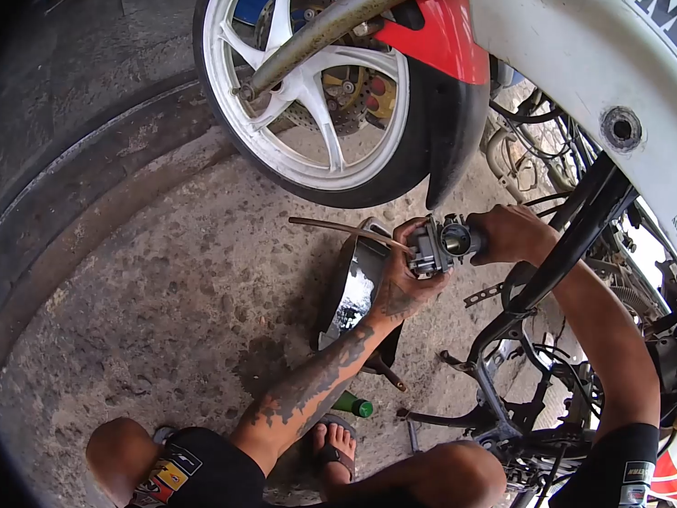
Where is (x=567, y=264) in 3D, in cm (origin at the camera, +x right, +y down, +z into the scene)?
(21.1, 1.1, 19.6)

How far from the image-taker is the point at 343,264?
590 millimetres

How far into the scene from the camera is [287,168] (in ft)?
1.843

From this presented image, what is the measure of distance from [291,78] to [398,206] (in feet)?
1.675

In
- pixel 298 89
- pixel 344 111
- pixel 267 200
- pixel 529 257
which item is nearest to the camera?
pixel 529 257

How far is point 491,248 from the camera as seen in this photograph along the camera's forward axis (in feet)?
1.089

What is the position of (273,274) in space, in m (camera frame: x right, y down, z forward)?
(-0.144, 0.045, 0.603)

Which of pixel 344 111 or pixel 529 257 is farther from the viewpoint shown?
pixel 344 111

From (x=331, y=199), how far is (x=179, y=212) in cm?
33.2

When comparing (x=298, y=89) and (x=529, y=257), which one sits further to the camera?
(x=298, y=89)

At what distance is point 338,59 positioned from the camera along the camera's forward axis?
0.312 metres

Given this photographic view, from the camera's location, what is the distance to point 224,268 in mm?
558

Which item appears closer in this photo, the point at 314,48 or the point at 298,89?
the point at 314,48

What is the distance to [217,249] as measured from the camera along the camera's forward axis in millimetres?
559

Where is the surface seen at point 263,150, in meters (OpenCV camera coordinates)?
(-0.169, -0.221, 0.567)

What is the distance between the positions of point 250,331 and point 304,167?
1.158ft

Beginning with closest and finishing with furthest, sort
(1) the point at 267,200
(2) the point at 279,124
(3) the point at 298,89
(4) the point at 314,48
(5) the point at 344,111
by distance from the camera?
1. (4) the point at 314,48
2. (3) the point at 298,89
3. (5) the point at 344,111
4. (1) the point at 267,200
5. (2) the point at 279,124

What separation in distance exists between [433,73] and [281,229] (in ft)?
1.567

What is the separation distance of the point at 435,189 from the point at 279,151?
0.366 m

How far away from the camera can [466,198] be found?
36.59 inches

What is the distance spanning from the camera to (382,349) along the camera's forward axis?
580 mm

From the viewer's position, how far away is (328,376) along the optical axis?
1.039 ft

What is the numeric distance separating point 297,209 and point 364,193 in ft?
0.841
